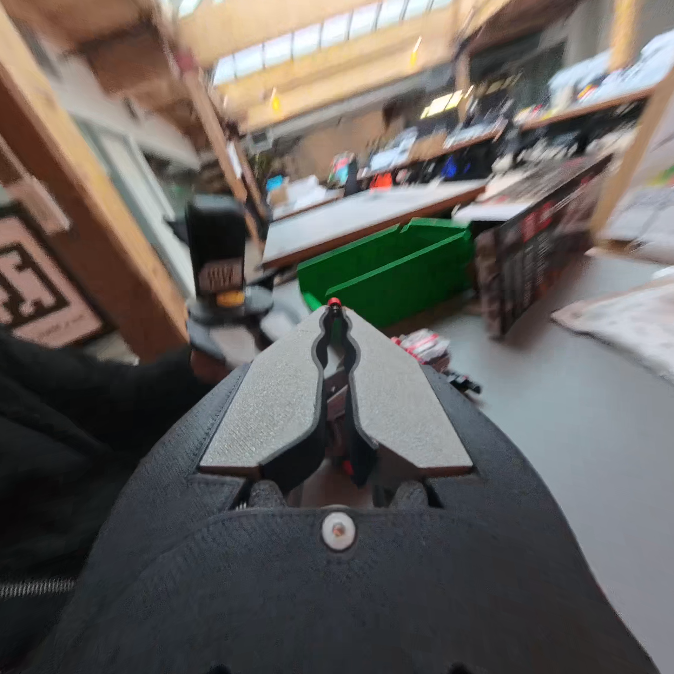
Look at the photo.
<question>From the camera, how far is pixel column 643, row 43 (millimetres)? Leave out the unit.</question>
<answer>4447</answer>
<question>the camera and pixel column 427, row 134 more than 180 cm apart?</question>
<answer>Yes</answer>
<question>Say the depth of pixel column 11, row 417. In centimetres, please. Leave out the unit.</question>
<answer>27.6</answer>
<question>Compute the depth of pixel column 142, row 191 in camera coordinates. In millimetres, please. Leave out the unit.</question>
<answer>4286</answer>
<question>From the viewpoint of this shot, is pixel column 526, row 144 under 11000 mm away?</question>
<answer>Yes</answer>
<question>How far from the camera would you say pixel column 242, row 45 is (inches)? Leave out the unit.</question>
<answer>157.1</answer>
